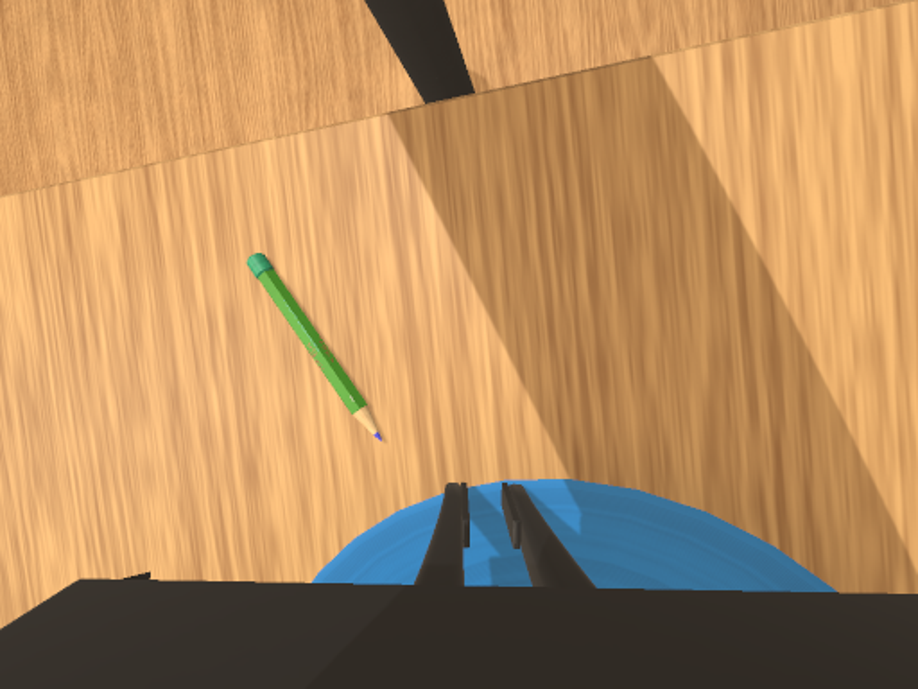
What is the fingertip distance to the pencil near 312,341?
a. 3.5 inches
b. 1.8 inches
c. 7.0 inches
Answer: a
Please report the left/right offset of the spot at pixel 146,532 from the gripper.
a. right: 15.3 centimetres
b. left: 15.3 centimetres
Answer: b
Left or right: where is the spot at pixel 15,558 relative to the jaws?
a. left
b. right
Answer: a
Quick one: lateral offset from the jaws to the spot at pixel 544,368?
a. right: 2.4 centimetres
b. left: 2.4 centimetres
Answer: a
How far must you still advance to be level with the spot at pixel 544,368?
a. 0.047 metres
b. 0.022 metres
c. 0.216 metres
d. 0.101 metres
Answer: b
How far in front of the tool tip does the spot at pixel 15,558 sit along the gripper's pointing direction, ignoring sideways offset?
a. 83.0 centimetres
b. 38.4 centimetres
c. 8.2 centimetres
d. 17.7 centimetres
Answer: c
